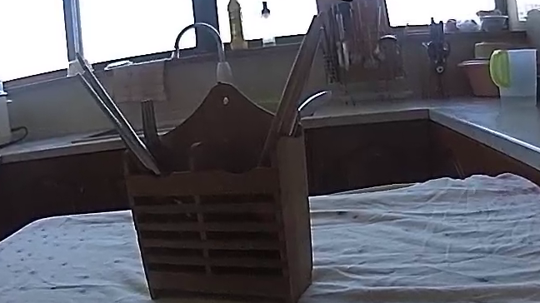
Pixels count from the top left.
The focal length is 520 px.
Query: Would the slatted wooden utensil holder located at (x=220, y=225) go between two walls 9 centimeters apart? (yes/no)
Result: No
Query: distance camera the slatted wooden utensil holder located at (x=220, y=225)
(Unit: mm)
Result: 420 millimeters
